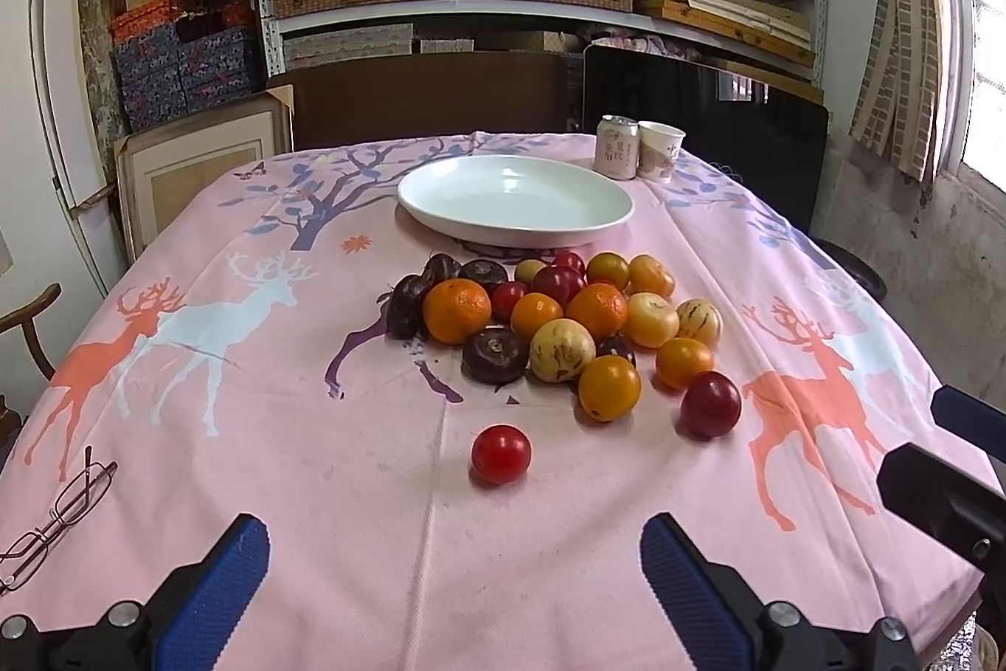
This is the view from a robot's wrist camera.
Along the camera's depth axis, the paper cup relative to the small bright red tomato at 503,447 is farther.
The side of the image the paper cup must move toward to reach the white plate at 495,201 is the left.
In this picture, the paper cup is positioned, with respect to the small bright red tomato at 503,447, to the right.
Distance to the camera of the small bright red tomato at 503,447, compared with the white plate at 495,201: closer.
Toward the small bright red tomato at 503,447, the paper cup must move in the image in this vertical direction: down.
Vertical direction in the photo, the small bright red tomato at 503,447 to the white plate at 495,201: up.
